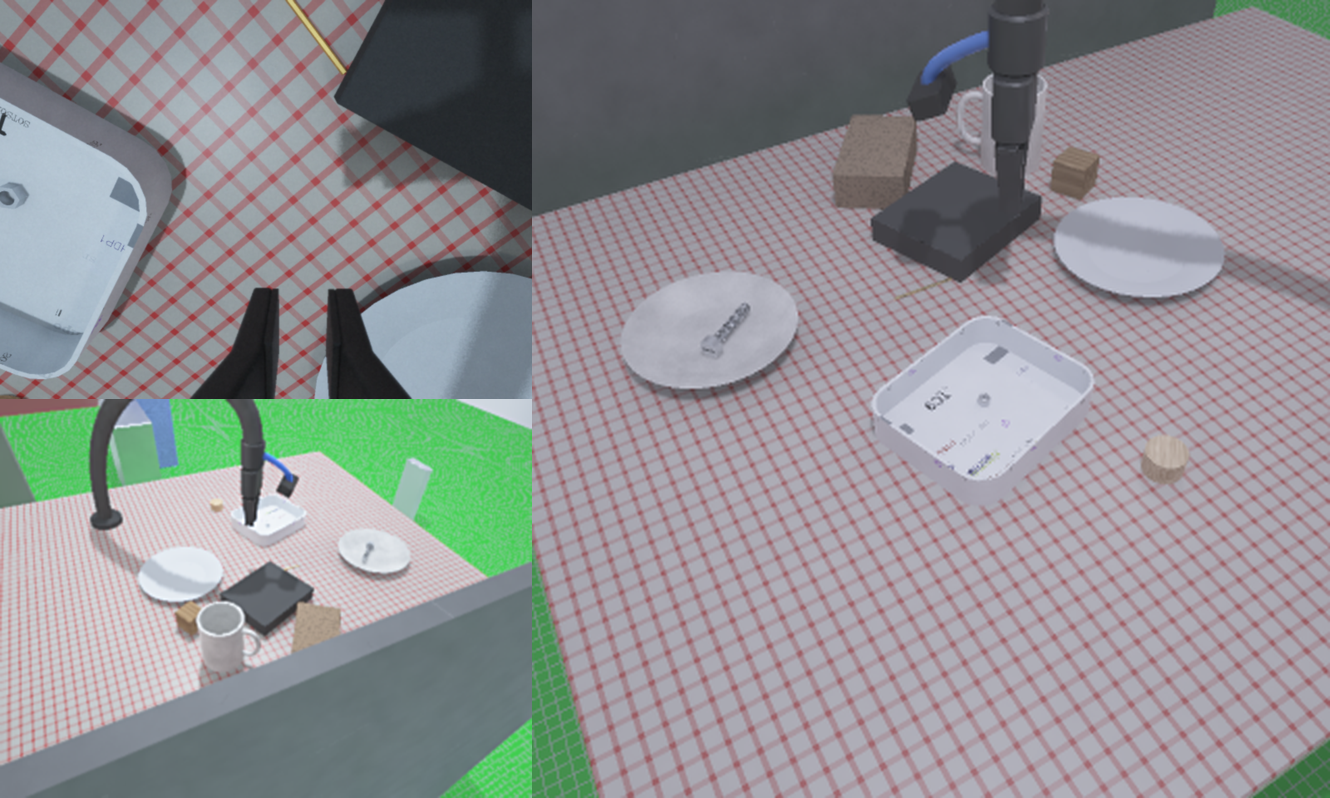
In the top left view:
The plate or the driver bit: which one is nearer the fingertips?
The driver bit

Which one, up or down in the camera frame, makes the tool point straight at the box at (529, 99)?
Up

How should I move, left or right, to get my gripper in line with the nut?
Left

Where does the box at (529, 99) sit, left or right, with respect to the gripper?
Right

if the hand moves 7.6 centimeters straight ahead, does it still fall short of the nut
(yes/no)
Yes

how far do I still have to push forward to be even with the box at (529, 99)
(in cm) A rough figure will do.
9 centimeters

